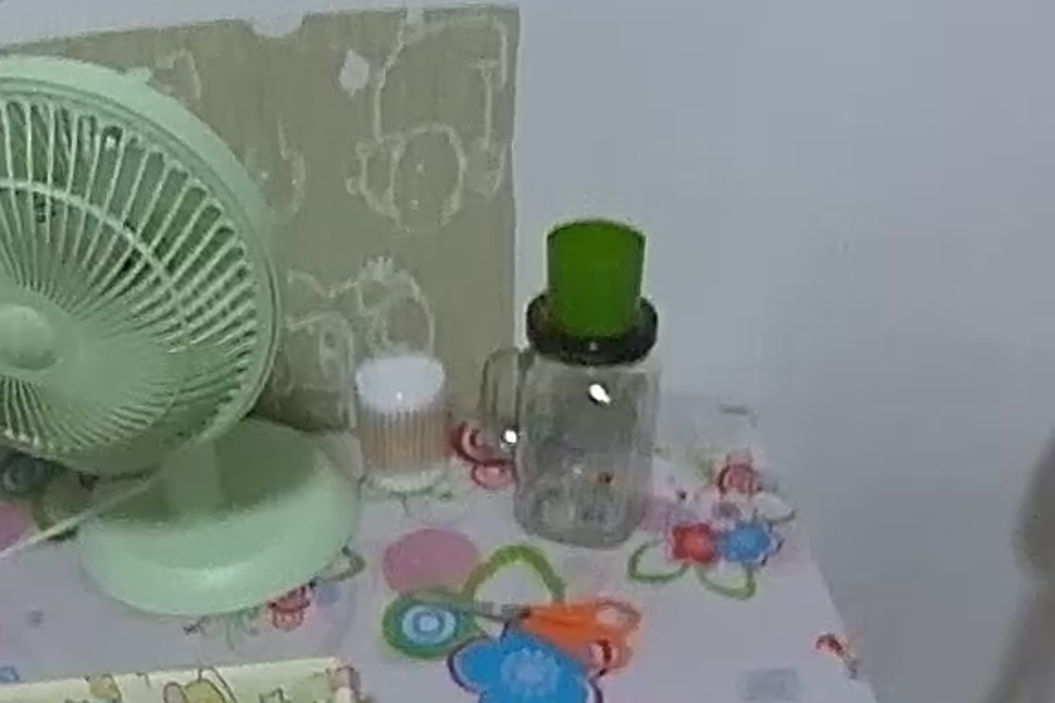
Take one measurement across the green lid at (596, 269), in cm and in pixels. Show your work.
Real size ≈ 6.5 cm
Endpoints: (596, 219), (596, 340)
Size in the image = 340 - 219 = 121 px
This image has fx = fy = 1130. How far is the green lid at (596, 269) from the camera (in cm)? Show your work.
Depth = focal length · real size / size in the image = 1130 · 6.5 / 121 = 60.7 cm
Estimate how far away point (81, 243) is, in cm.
43.9
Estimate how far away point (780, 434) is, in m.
0.833
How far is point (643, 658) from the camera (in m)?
0.601
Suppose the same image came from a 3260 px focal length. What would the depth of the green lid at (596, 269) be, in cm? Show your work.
Depth = focal length · real size / size in the image = 3260 · 6.5 / 121 = 175.1 cm
